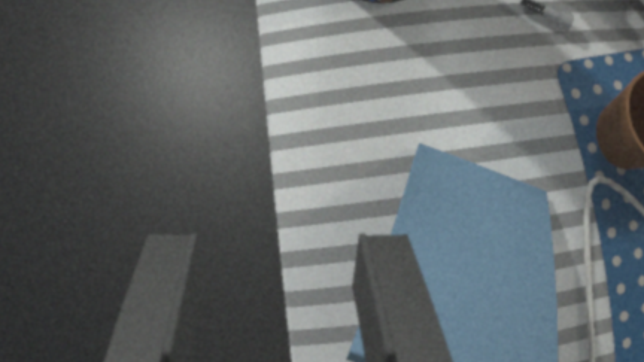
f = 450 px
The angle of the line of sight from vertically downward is 10°.
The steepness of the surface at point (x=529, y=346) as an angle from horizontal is 45°.
